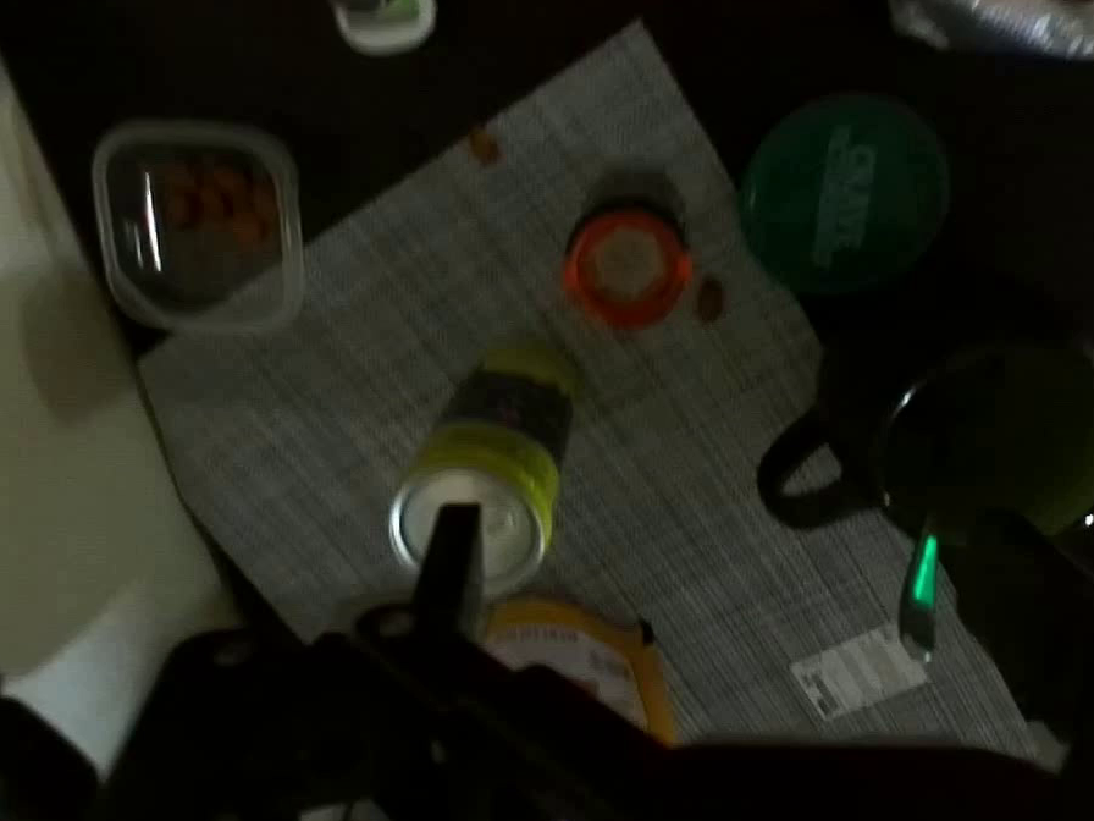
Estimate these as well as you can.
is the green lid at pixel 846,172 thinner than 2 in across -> No.
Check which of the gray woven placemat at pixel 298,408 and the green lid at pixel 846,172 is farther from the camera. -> The gray woven placemat.
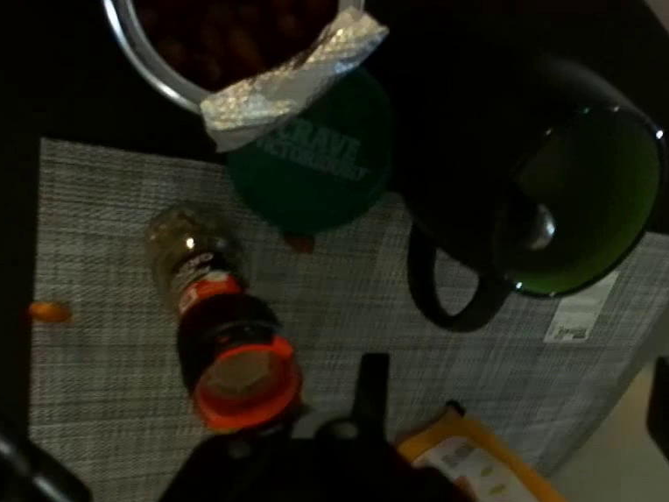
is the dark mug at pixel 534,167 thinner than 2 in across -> No.
